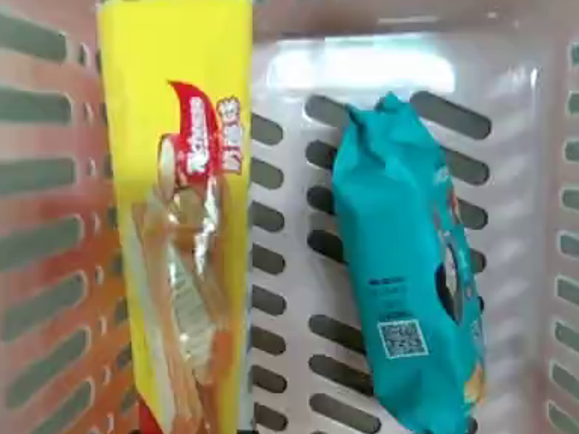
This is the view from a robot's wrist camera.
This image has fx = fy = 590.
Input: Okay, how far behind the yellow packet at (180, 279) does the spot at pixel (475, 328) sit, in centimeters? Digits only.
Output: 10.4
Input: In this picture, how far from the camera is the teal packet, in centimeters? Digits only.
Output: 20.2
Input: Estimate how far from the lens the spot at pixel (523, 203) is. In centimeters, please. Digits only.
Output: 24.4
Input: Which of the spot at pixel (337, 31) or the spot at pixel (389, 260) is the shorter distance from the camera?
Output: spot at pixel (389, 260)
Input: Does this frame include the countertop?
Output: No.
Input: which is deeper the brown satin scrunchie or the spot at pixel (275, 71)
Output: Not in view.
